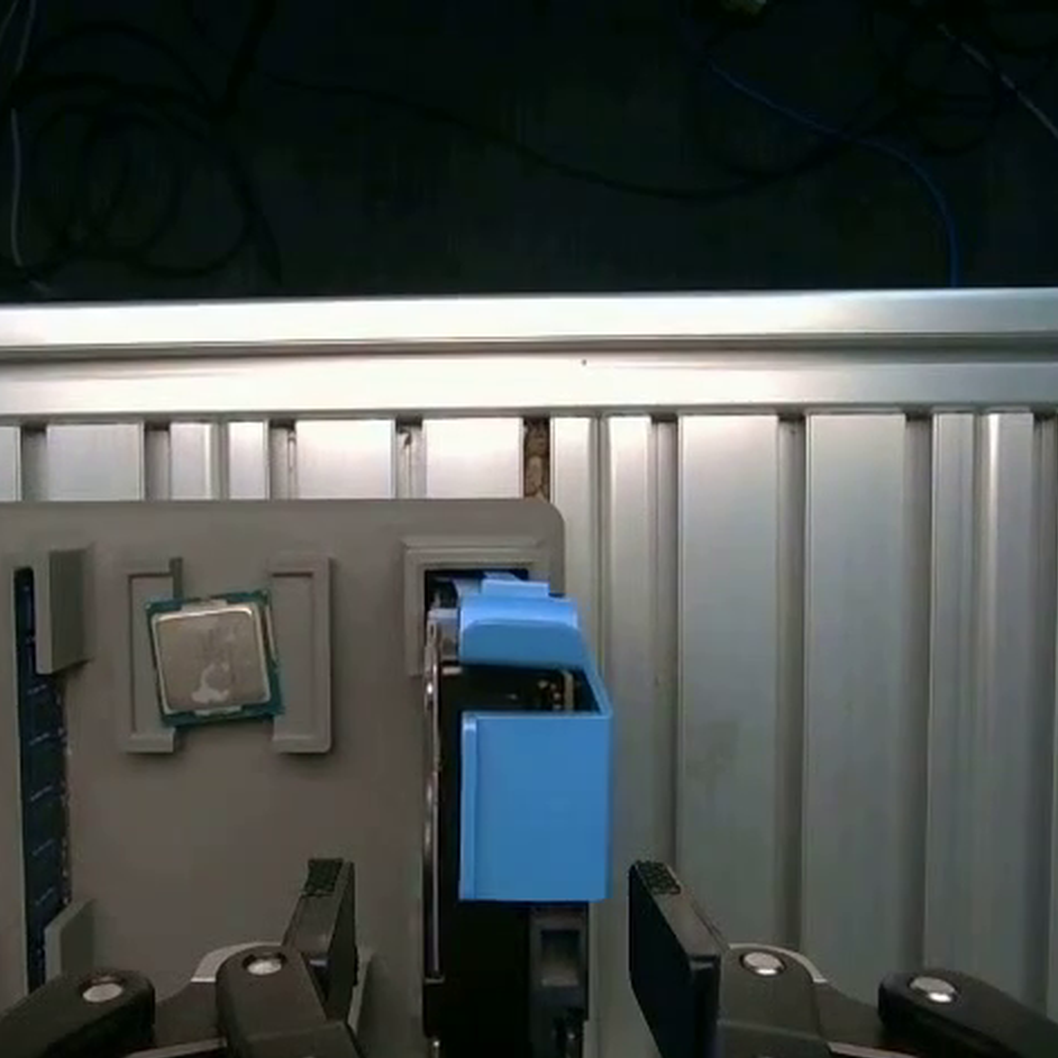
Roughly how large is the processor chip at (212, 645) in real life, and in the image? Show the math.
Actual size ≈ 3.6 cm
Edge pixels: (208, 598), (219, 717)
Apparent size = √((219 - 208)² + (717 - 598)²) = 120 px
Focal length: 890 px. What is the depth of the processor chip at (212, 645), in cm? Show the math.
Depth = focal length × actual size / apparent size = 890 × 3.6 / 120 = 26.7 cm
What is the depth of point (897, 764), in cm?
28.2
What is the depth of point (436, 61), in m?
1.066
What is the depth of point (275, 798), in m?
0.278
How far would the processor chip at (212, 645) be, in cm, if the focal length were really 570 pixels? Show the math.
Depth = focal length × actual size / apparent size = 570 × 3.6 / 120 = 17.1 cm
